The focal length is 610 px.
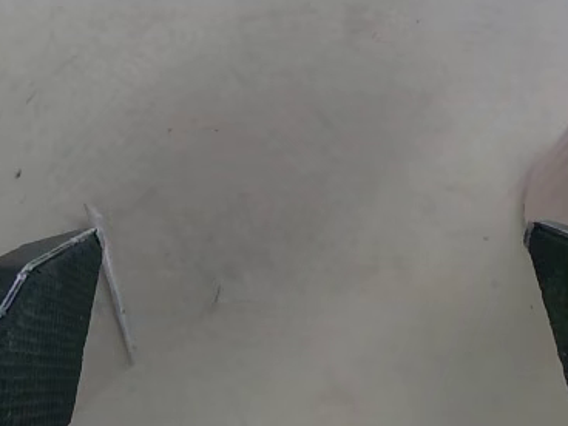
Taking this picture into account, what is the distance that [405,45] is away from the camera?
24.8 centimetres

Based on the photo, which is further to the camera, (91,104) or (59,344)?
(91,104)

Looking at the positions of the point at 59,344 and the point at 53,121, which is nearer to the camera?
the point at 59,344

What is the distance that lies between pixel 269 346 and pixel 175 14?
0.479 ft

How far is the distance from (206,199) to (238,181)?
0.014 metres

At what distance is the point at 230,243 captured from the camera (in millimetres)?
228

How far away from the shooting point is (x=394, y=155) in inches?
9.23

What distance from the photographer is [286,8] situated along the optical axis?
257mm

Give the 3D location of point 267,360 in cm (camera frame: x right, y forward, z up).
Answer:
(-0.6, 21.4, -5.1)

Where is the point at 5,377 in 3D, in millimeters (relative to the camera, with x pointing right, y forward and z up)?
(-31, 66, -18)

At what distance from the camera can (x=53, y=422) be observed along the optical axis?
3.13 inches

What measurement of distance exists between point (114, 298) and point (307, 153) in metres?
0.091

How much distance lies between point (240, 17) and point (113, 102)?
0.065 meters

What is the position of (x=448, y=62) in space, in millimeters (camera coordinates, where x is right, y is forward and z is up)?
(66, 245, 61)

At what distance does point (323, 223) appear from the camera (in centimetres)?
22.8

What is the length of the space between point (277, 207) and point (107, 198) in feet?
0.219

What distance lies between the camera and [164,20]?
25.8 centimetres

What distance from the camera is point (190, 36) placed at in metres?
0.255

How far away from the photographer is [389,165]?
0.233 metres

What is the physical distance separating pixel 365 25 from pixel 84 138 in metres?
0.125
